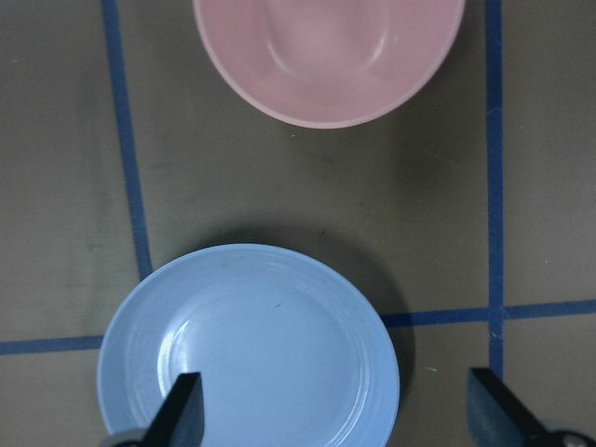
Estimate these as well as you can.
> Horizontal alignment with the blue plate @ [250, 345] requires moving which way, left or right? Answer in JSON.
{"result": "left"}
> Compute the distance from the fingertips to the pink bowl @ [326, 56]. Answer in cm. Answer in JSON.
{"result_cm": 19.6}
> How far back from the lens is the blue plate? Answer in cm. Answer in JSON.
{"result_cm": 30.4}
